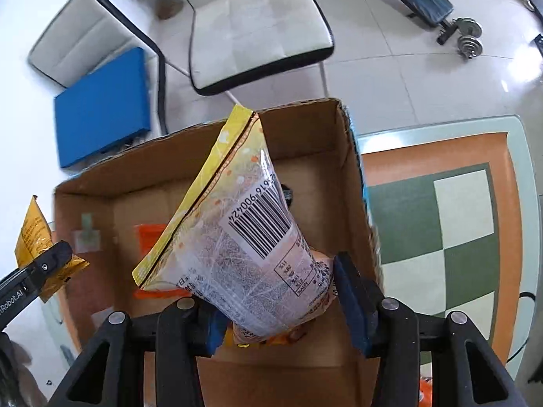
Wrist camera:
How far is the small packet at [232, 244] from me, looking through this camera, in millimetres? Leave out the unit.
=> 84
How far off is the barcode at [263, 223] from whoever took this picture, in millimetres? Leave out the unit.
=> 88
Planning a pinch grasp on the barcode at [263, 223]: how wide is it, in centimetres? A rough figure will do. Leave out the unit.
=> 2
